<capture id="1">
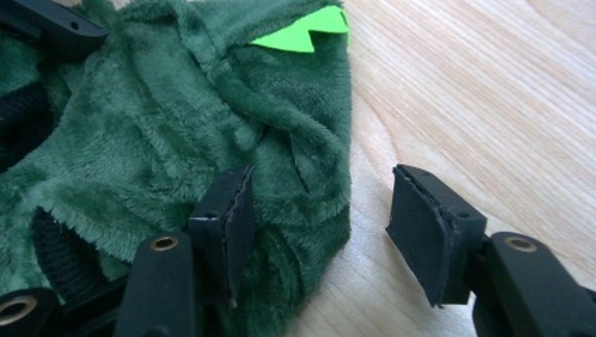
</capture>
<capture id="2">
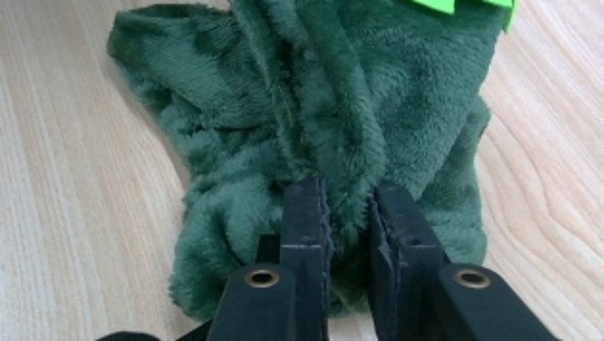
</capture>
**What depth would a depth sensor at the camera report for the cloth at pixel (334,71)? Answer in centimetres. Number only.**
9.6

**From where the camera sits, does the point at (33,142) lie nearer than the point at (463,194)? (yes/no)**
no

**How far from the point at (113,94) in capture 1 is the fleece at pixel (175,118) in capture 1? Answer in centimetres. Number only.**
2.8

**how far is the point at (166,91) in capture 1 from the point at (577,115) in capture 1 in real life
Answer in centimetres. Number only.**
16.1

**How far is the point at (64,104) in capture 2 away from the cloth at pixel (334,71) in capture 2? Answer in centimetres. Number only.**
13.8

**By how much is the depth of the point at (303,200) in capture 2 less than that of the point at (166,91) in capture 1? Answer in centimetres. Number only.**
2.1

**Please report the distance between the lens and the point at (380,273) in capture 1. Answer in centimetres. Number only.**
10.5

